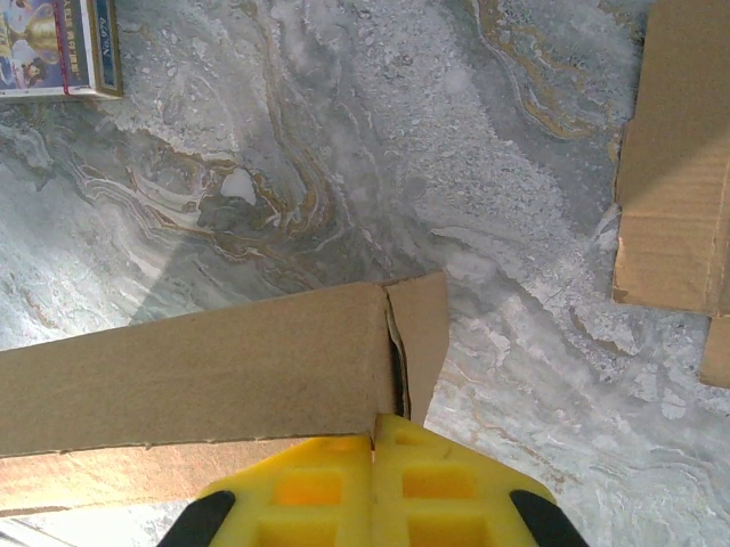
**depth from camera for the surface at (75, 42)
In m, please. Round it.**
roughly 0.23m

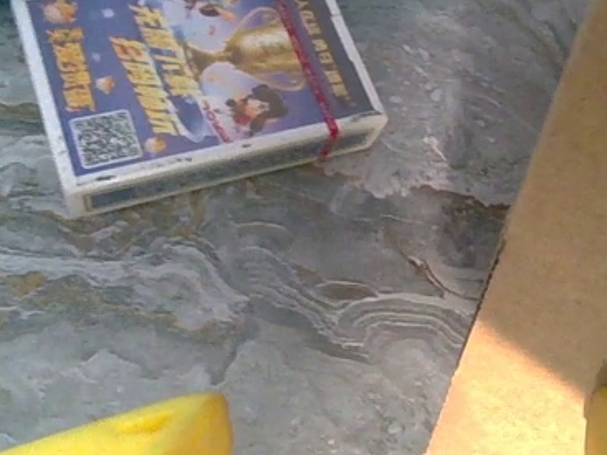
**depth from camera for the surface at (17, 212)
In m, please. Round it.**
roughly 0.18m

